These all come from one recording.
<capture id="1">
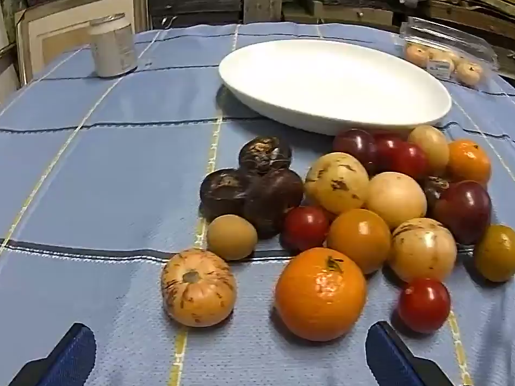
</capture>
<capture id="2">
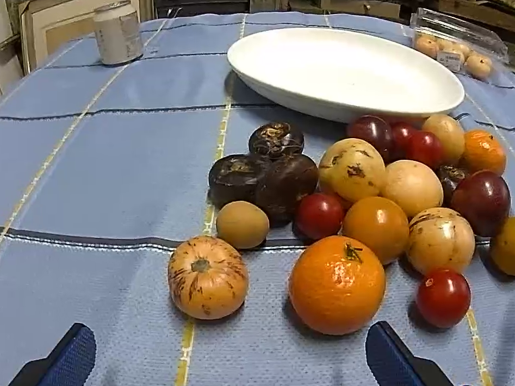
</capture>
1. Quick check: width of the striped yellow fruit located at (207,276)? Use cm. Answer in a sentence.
The span of the striped yellow fruit located at (207,276) from edge to edge is 3.8 centimetres.
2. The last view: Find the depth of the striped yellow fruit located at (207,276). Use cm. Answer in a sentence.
The depth of the striped yellow fruit located at (207,276) is 14.9 centimetres.
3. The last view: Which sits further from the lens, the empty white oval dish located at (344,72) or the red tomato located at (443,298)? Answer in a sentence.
Of the red tomato located at (443,298) and the empty white oval dish located at (344,72), the more remote from the camera is the empty white oval dish.
